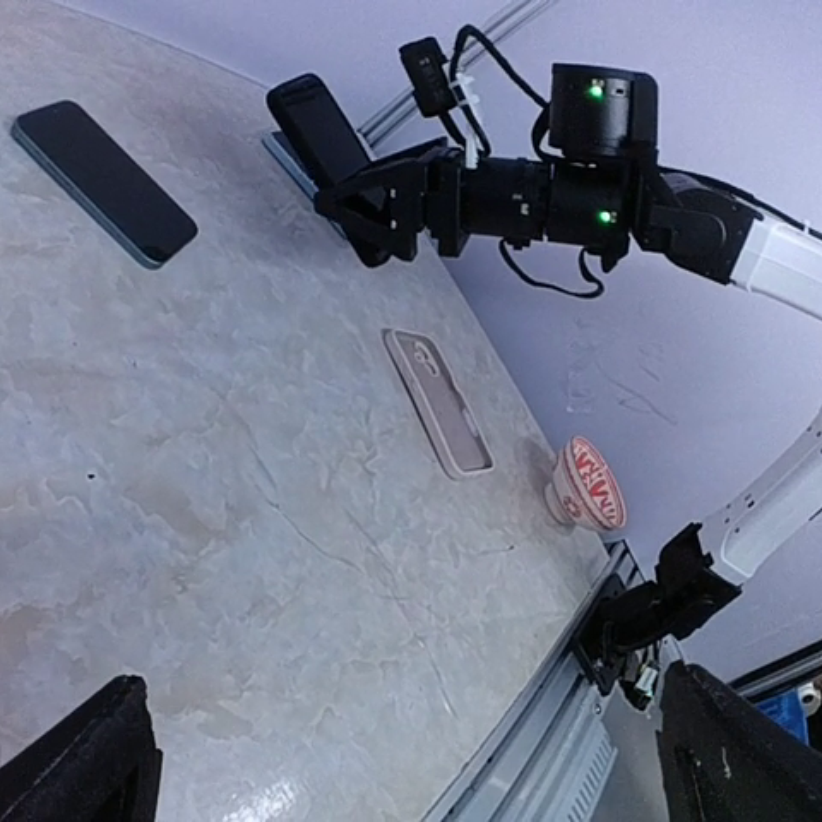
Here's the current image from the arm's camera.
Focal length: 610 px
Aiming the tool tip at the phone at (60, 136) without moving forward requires 23 cm left and 11 cm up.
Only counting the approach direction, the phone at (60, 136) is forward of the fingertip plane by 32 cm.
